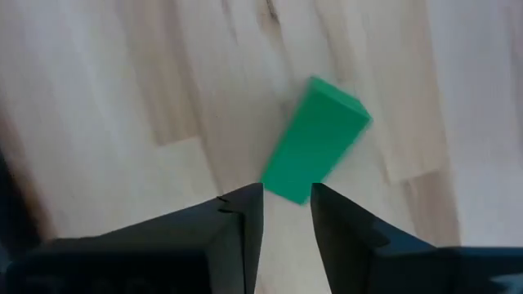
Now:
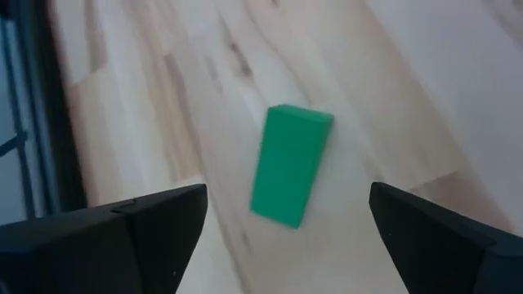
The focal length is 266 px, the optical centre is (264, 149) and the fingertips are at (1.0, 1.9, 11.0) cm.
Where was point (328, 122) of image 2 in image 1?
[368, 118]
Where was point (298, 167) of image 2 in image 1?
[326, 154]
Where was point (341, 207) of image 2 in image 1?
[345, 188]
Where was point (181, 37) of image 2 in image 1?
out of view
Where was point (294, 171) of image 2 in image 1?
[321, 157]
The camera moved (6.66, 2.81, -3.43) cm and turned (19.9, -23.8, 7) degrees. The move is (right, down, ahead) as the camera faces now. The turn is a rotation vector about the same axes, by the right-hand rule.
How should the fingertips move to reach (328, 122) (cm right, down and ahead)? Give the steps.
Same point in image 1: (368, 118)
Lens distortion: small
With the camera's turn undone = (368, 118) rotated by (-19.9, 23.8, -7) degrees = (534, 193)
Disparity in x = 534 - 328 = 206 px
Pixels from centre = 534 - 264 = 270 px
Depth = (focal length * move right - pixels from centre * move ahead) / disparity = (266 * 6.66 - 270 * (-3.43)) / 206 = (1771.56 - (-926.1)) / 206 = 2697.66 / 206 = 13.1 cm
Right of the camera = (x - centre x) * depth / focal length = (328 - 264) * 13.1 / 266 = 3.2 cm
Down from the camera = (y - centre y) * depth / focal length = (122 - 149) * 13.1 / 266 = -1.3 cm
From the fingertips = (right, down, depth) - fingertips = (3.2, -1.3, 13.1) - (1.0, 1.9, 11.0) = (2.2, -3.2, 2.1) cm
If I closed now, would that point be between the fingertips? no
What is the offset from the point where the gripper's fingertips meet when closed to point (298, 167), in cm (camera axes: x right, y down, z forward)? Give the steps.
Same point in image 1: (326, 154)
Lens distortion: small
With the camera's turn undone = (326, 154) rotated by (-19.9, 23.8, -7) degrees = (483, 246)
Disparity in x = 483 - 298 = 185 px
Pixels from centre = 483 - 264 = 219 px
Depth = (focal length * move right - pixels from centre * move ahead) / disparity = (266 * 6.66 - 219 * (-3.43)) / 185 = (1771.56 - (-751.17)) / 185 = 2522.73 / 185 = 13.6 cm
Right of the camera = (x - centre x) * depth / focal length = (298 - 264) * 13.6 / 266 = 1.7 cm
Down from the camera = (y - centre y) * depth / focal length = (167 - 149) * 13.6 / 266 = 0.9 cm
From the fingertips = (right, down, depth) - fingertips = (1.7, 0.9, 13.6) - (1.0, 1.9, 11.0) = (0.7, -1.0, 2.6) cm
If I closed now, would that point be between the fingertips? no
